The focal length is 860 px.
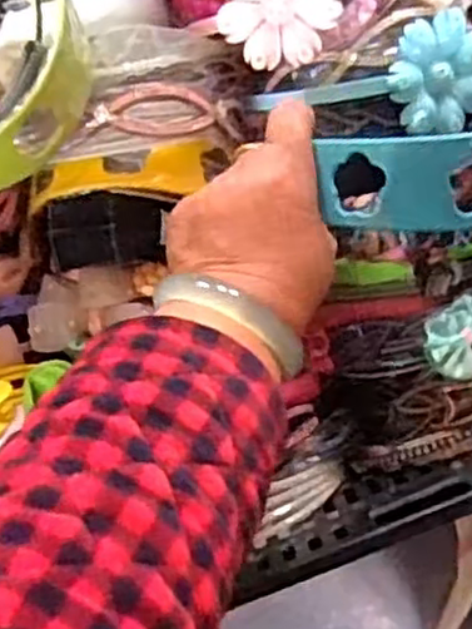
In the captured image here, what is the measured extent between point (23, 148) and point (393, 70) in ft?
0.590

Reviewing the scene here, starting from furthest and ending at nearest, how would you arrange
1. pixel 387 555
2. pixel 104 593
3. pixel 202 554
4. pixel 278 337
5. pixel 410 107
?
1. pixel 387 555
2. pixel 410 107
3. pixel 278 337
4. pixel 202 554
5. pixel 104 593

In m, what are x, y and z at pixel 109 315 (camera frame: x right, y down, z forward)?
(-0.067, 0.001, 0.456)

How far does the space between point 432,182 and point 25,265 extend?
0.233 meters

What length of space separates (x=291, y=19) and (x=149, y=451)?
24.4 centimetres

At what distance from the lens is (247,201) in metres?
0.392

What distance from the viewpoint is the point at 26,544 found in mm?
253

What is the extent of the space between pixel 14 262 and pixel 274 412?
209mm

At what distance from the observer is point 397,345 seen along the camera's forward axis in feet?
1.552

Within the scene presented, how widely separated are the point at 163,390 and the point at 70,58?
0.551 feet

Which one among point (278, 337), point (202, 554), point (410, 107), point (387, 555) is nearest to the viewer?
point (202, 554)

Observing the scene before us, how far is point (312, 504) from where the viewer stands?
1.537ft

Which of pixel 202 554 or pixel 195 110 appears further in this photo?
pixel 195 110

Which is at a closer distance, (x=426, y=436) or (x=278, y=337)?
(x=278, y=337)

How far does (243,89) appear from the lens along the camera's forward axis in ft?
1.553

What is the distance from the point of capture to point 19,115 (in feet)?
1.244

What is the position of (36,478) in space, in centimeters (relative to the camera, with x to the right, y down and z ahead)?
(-6.6, 5.4, 27.8)

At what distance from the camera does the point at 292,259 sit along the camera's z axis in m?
0.386

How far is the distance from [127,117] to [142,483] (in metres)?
0.208

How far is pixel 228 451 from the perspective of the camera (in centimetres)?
32.1

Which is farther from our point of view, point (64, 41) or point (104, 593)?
point (64, 41)

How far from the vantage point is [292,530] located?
450 millimetres

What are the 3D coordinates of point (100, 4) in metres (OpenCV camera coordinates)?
(-0.071, -0.160, 0.465)
